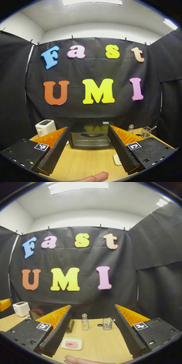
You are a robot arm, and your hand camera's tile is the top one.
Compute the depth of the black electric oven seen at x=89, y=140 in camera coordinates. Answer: Around 47.3 cm
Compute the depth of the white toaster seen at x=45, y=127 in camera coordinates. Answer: Around 54.2 cm
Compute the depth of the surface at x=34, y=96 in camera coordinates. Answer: Around 84.4 cm
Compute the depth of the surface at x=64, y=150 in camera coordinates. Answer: Around 42.9 cm
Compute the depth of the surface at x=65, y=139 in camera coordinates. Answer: Around 10.8 cm
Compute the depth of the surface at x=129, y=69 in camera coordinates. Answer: Around 93.1 cm
